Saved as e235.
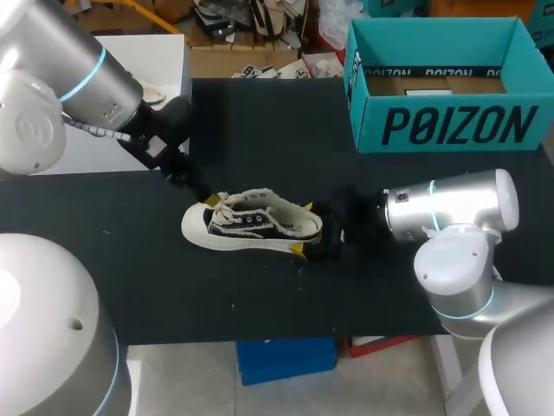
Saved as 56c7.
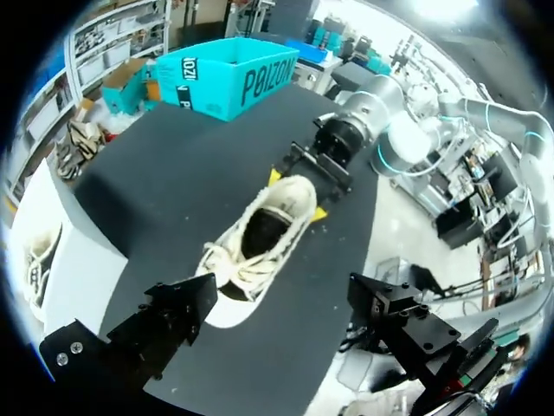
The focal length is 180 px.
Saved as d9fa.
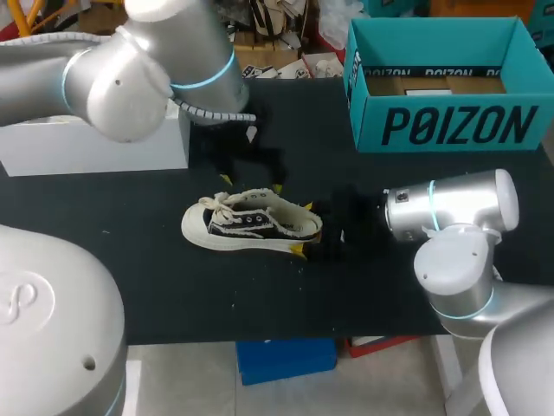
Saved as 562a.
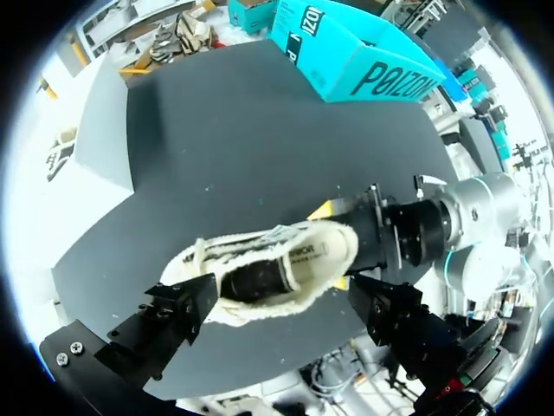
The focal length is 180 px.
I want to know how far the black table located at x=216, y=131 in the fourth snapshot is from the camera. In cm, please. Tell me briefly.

Somewhere near 25.6 cm.

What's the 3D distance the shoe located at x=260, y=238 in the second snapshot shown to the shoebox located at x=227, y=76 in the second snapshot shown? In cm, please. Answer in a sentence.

That's roughly 33.3 cm.

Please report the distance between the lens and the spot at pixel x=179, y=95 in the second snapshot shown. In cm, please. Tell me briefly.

Approximately 35.0 cm.

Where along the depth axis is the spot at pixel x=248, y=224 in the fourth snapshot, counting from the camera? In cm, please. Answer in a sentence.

The camera is 24.7 cm from the spot at pixel x=248, y=224 in the fourth snapshot.

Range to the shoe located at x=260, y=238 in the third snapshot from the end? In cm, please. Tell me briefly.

22.3 cm from the camera.

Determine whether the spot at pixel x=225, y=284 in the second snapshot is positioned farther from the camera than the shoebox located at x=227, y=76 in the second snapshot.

no

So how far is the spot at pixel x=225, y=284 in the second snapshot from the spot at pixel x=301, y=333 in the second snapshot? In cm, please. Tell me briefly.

Just about 14.9 cm.

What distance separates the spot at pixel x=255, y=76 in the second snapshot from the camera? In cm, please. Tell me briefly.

About 37.4 cm from the camera.

